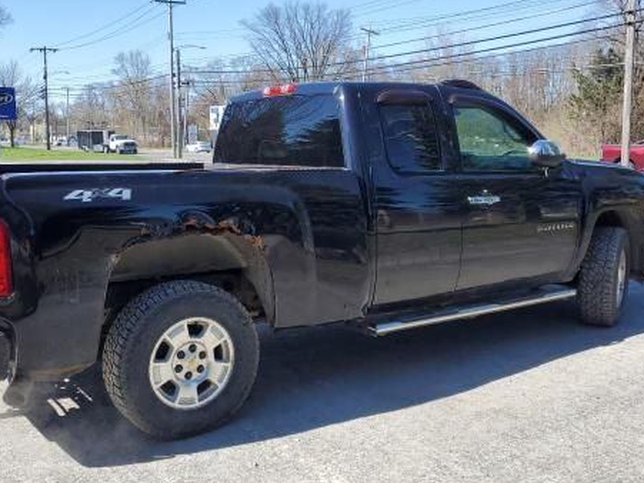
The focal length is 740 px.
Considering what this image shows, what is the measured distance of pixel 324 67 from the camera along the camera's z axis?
219ft

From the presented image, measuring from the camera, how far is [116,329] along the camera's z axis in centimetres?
362

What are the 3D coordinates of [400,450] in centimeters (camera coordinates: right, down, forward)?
(40, 106, 371)

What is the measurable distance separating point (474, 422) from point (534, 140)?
238cm

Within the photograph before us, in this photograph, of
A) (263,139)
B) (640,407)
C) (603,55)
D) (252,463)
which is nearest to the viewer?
(252,463)

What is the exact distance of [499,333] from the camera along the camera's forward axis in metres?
6.04

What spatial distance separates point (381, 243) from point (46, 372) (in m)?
2.04

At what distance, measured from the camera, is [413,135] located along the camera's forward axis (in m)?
4.79

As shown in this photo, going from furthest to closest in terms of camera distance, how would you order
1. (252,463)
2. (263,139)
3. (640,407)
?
(263,139), (640,407), (252,463)

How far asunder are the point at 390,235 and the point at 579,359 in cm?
191

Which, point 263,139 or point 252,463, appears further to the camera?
point 263,139

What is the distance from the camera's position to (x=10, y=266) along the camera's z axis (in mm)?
3186

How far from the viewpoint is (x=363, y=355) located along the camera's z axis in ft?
17.6

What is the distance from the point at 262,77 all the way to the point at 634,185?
67.0 meters

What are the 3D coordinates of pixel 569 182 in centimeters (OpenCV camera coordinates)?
(188, -45, 572)

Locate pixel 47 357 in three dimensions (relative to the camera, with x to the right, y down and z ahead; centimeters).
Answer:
(-129, 55, 339)

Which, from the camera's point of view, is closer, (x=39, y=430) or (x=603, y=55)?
(x=39, y=430)

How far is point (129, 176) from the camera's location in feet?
11.6

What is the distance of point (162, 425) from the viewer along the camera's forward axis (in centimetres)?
369

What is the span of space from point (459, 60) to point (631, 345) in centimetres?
3998

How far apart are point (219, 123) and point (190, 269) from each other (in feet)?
7.51

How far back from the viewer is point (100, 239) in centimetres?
340
